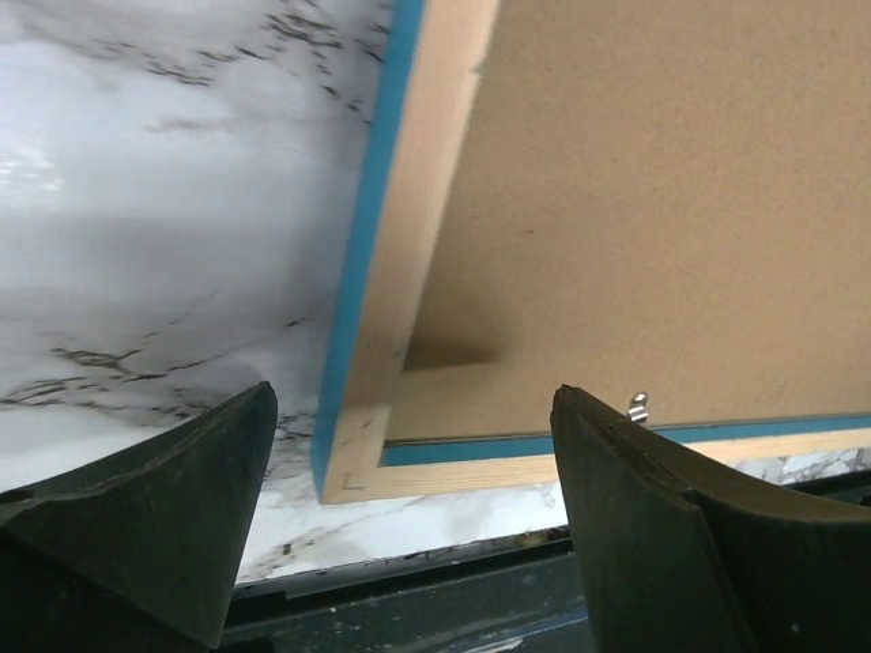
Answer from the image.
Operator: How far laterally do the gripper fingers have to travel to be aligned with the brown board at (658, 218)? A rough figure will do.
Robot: 0.07 m right, approximately.
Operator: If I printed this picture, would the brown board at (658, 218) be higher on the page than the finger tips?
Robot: Yes.
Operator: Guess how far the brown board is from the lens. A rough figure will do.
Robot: 0.16 m.
